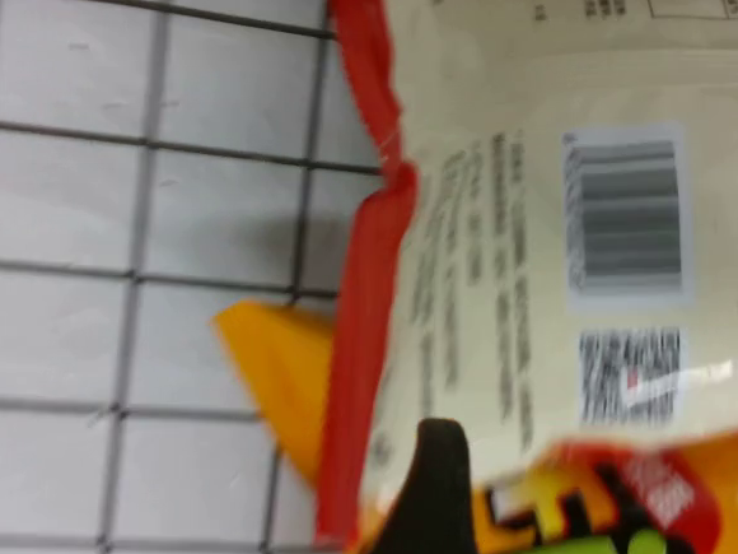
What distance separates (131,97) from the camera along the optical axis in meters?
0.240

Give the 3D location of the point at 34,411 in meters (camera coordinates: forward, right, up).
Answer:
(0.234, -0.100, -0.041)

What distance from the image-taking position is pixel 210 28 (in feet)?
0.800

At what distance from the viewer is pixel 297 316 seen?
0.714 feet

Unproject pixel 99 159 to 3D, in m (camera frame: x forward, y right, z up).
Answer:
(0.238, -0.082, 0.036)

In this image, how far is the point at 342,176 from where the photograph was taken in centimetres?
25.1

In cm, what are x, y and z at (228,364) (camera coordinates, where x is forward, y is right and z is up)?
(24.4, -4.5, -2.8)

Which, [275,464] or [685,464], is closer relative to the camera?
[685,464]

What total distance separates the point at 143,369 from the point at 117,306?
0.069 ft

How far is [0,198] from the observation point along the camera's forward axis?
9.19 inches

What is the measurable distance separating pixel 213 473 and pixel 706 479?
0.472 ft

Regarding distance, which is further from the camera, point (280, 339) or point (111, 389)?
point (111, 389)

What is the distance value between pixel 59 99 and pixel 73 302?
0.061m

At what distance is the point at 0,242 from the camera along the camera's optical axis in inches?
9.18

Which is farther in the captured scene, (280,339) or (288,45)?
(288,45)

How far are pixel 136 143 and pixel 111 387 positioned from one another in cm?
7.6

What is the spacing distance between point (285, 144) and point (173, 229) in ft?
0.146

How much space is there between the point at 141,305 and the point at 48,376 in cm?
3.4

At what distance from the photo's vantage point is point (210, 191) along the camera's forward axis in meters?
0.244

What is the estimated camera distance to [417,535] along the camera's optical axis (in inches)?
3.14

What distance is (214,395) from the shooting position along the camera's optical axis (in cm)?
24.3
